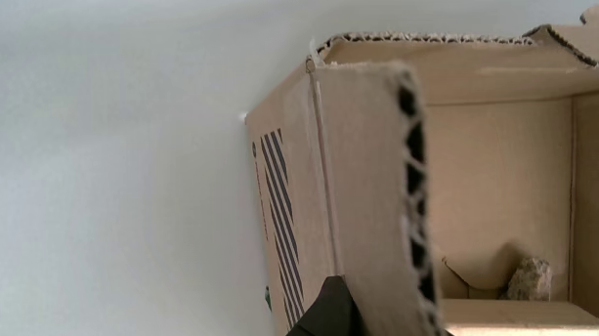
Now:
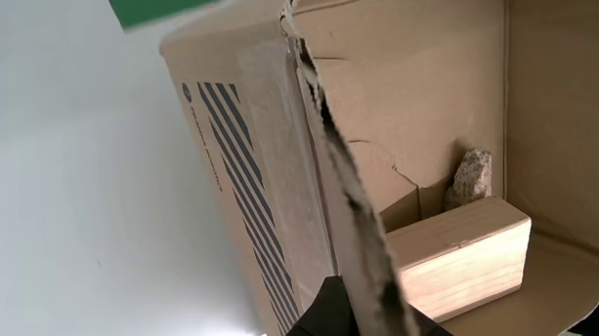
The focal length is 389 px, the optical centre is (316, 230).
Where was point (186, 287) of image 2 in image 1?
out of view
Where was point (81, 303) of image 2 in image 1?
out of view
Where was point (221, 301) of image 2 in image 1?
out of view
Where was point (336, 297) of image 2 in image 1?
on the gripper
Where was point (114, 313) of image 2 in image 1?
out of view
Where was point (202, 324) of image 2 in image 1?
out of view
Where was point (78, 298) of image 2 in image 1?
out of view
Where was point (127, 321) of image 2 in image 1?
out of view
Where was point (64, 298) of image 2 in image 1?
out of view
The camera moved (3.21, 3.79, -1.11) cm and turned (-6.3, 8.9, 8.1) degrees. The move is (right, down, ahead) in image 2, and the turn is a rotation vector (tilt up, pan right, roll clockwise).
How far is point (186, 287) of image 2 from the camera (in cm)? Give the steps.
Match in image 1: out of view, so can't triangulate
Depth ~ 24.9 cm
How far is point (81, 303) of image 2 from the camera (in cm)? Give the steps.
Match in image 1: out of view, so can't triangulate
Depth ~ 22.2 cm
